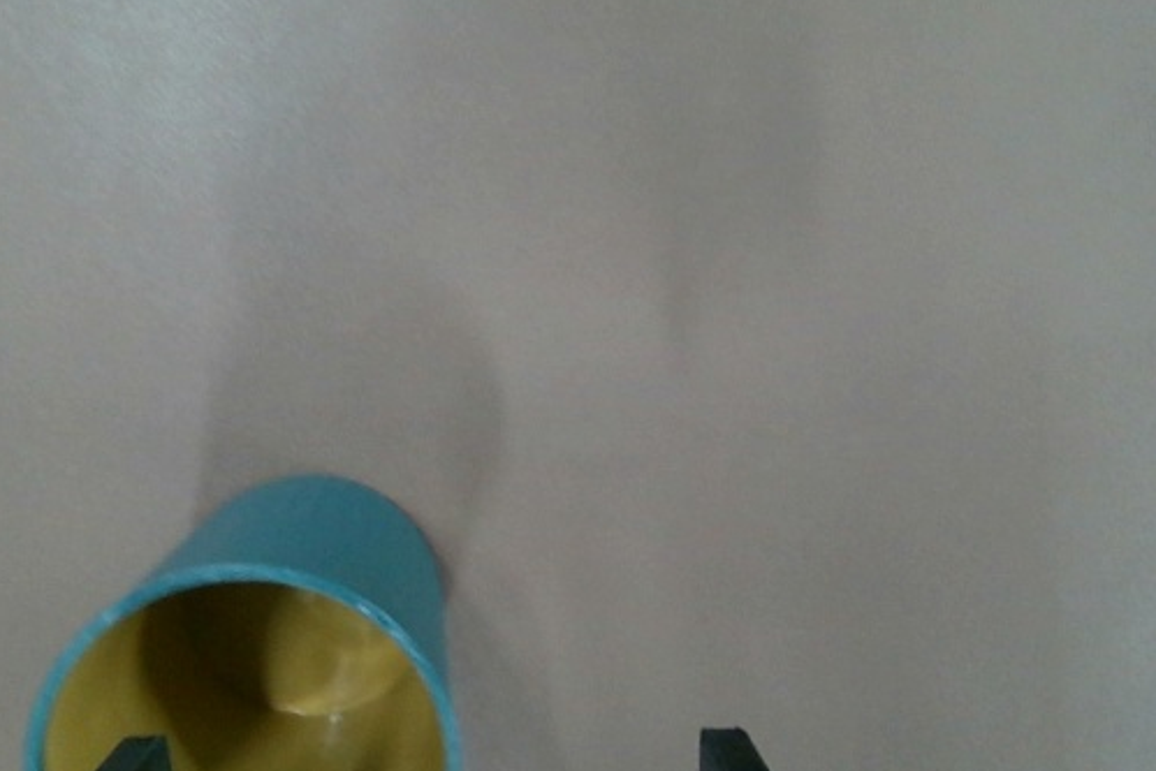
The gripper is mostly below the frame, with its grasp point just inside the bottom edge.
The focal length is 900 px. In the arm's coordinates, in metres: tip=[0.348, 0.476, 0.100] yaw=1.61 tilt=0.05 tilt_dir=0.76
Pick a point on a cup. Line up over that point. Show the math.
Cup: pixel (320, 552)
Going straight down, the gripper lands at: (438, 728)
Gap right in the image ~ -0.024 m
Gap up in the image ~ 0.030 m
Image right, in the arm's axes = (cos(yaw), sin(yaw)) = (cos(1.61), sin(1.61)) = (-0.039, 0.999)
Image up, in the arm's axes = (-sin(yaw), cos(yaw)) = (-0.999, -0.039)
Move = gap right * image right + gap up * image up = -0.024 * (-0.039, 0.999) + 0.030 * (-0.999, -0.039) = (-0.029, -0.025) m
Target = tip + move = (0.348, 0.476) + (-0.029, -0.025) = (0.319, 0.451) m
Distance to move = sqrt((-0.029)**2 + (-0.025)**2) = 0.038 m
Lined up before moving (within 0.02 m)? 0.038 >= 0.02, so no
